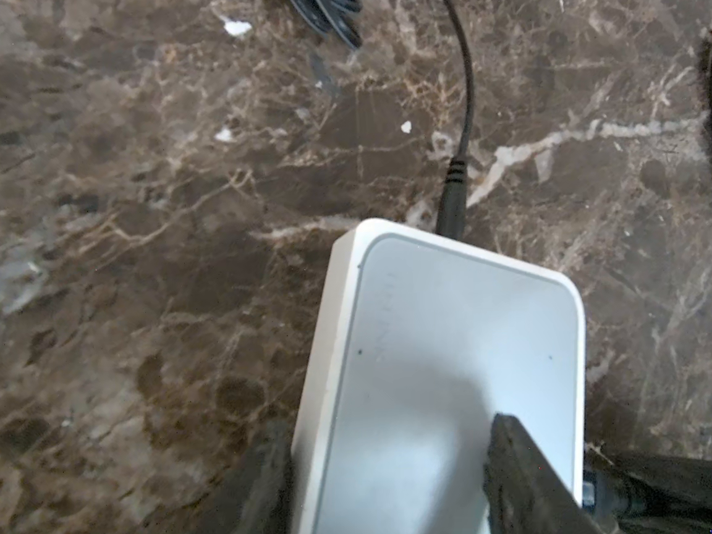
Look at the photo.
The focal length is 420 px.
Input: Project the fingertip-to-switch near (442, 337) vector onto the approach axis: how long is it?
Output: The switch is 0.5 in ahead.
Input: aligned with the switch within 0.5 in? Return a boolean.
Output: false
